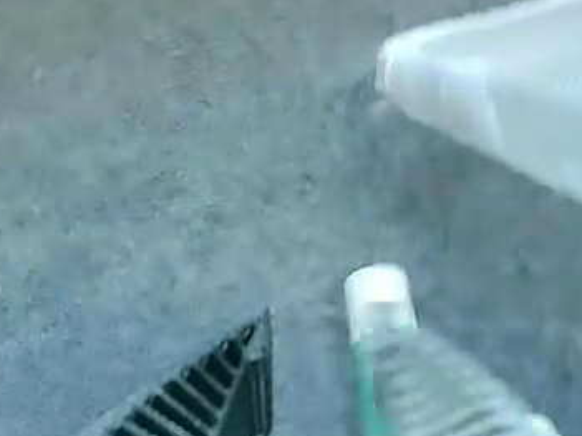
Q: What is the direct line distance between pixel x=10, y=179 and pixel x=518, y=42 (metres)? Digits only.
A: 0.212
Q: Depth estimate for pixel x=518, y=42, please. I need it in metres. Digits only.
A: 0.273
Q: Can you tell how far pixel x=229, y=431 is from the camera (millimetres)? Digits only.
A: 111
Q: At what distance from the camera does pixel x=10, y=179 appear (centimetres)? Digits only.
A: 31.8
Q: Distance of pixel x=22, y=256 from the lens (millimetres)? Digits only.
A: 295
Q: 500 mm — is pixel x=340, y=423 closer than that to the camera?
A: Yes.
